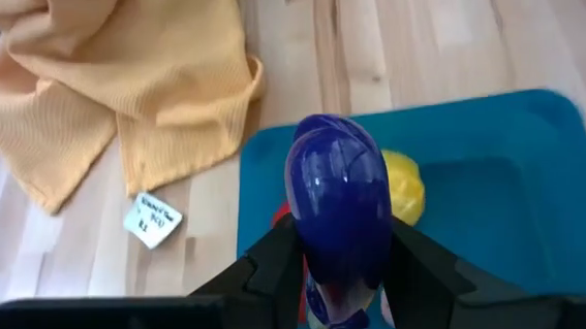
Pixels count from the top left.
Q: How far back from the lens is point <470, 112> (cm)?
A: About 19.7cm.
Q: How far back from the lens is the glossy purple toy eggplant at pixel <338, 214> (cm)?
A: About 7.9cm.
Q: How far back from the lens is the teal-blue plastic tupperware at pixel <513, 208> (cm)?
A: About 21.8cm.
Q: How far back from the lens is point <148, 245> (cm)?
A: About 28.9cm.
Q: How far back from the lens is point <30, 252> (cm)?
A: About 32.4cm.
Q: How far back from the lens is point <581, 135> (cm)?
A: About 16.6cm.
